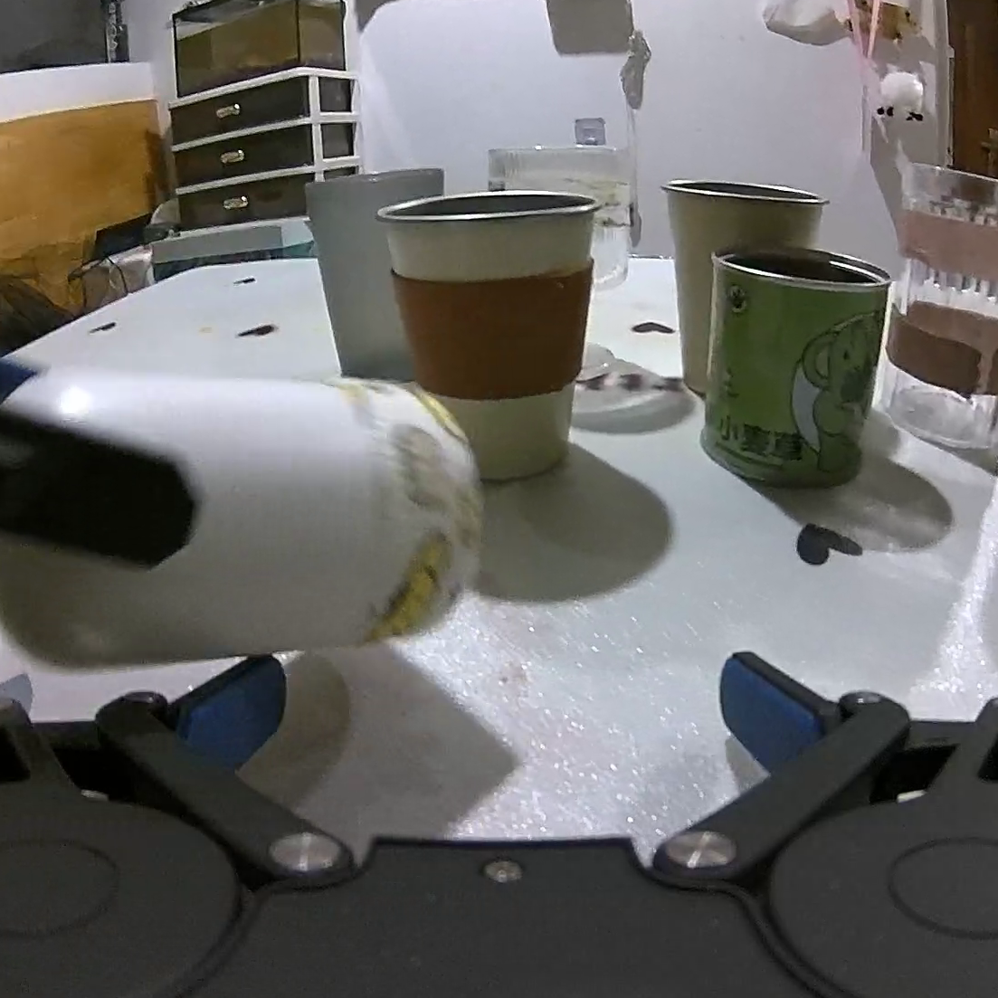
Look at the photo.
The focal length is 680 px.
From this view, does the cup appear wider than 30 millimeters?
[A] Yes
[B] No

[A] Yes

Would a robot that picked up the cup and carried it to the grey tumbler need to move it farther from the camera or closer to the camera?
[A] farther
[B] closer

[A] farther

